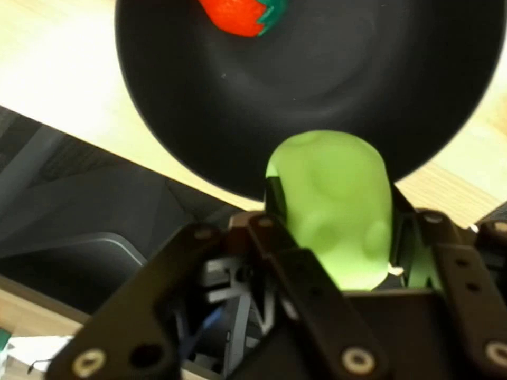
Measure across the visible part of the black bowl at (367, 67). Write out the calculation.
Real size ≈ 16.6 cm
Edge pixels: (133, 99), (479, 99)
Size in pixels = 479 - 133 = 346 px
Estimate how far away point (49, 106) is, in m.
0.278
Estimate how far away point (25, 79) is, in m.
0.266
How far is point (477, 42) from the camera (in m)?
0.182
